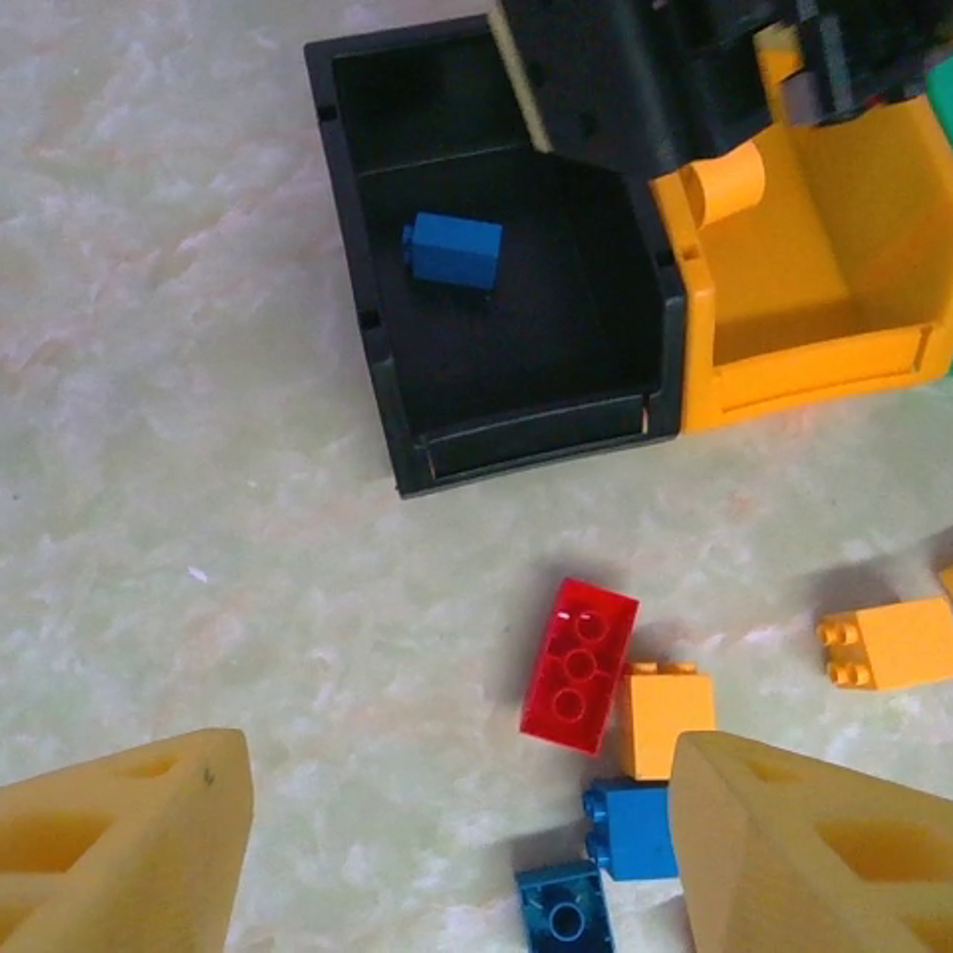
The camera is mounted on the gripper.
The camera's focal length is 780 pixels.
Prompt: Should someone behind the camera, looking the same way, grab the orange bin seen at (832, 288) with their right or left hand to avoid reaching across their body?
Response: Right

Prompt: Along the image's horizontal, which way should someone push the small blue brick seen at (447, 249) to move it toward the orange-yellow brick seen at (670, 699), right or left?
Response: Right

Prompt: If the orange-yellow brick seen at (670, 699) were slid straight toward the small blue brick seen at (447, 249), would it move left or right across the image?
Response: Left

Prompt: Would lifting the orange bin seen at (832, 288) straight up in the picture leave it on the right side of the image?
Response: Yes

